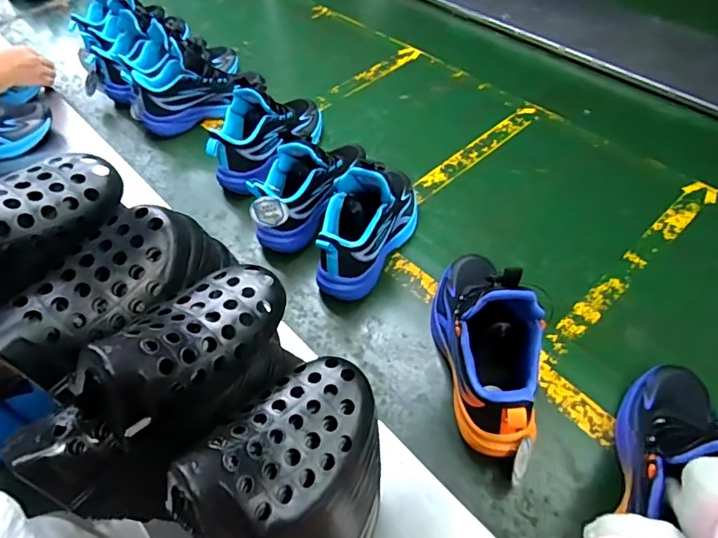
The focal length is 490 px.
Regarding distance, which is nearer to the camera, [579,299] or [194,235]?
[194,235]

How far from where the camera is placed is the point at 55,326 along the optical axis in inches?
13.72

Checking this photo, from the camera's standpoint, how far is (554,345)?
611 millimetres

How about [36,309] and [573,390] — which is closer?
[36,309]

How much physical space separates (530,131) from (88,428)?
0.829 metres

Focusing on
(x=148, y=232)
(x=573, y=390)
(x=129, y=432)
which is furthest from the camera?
(x=573, y=390)

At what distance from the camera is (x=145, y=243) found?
1.242 feet

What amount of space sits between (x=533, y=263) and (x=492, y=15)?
2.493ft

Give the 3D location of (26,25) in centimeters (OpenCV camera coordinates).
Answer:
(-89.5, -65.6, 133.1)

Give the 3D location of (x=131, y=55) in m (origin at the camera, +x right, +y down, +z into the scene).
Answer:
(-0.436, -0.411, 0.950)

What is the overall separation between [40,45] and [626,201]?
1.341 meters

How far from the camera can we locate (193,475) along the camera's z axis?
0.272 metres

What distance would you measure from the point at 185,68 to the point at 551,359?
0.739 metres

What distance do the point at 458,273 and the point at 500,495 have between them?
253mm

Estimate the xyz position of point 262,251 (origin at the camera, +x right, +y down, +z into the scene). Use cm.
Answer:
(-14.4, -2.5, 73.4)

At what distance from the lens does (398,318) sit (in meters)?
0.642

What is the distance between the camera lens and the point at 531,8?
121.1 centimetres

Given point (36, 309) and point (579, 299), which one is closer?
point (36, 309)

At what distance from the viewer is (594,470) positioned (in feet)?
1.713

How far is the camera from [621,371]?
59.8cm

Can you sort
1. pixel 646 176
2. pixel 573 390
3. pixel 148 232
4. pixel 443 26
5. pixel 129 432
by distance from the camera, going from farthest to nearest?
pixel 443 26
pixel 646 176
pixel 573 390
pixel 148 232
pixel 129 432

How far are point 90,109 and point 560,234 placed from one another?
0.930 metres

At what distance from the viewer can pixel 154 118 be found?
0.891 m
